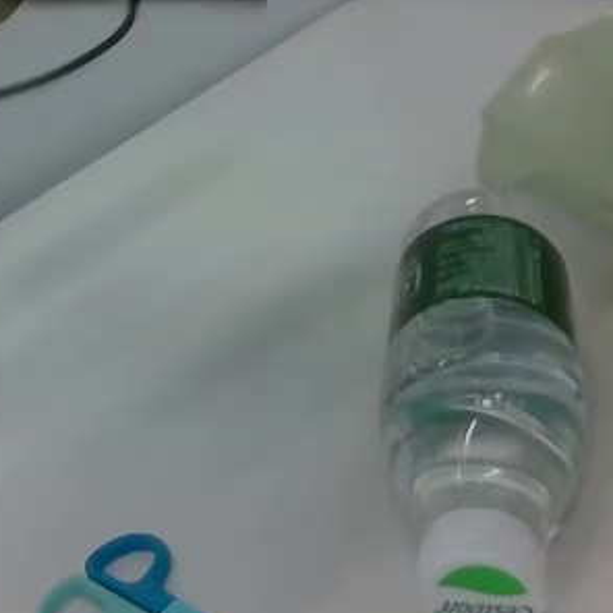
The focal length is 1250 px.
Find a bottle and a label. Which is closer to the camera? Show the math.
Bottle: pixel (481, 417), depth ≈ 34.5 cm
Label: pixel (469, 255), depth ≈ 40.5 cm
Depths: 34.5 < 40.5
Closer to the camera: bottle
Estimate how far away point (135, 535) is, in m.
0.456
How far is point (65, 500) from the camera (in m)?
0.509
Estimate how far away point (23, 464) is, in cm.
54.9
